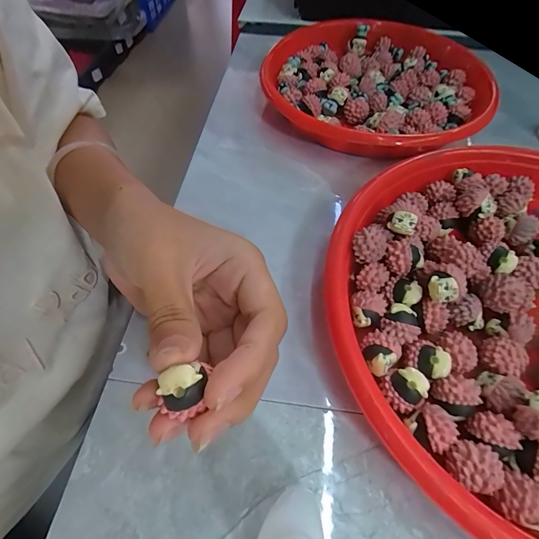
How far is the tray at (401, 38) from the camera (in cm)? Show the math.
Edge pixels: (258, 74), (498, 106)
True span ≈ 21.9 cm
Span in the image = sqrt((498 - 258)^2 + (106 - 74)^2) = 242 px
Focal length ≈ 320 px
Depth = focal length * true span / span in the image = 320 * 21.9 / 242 = 29.0 cm
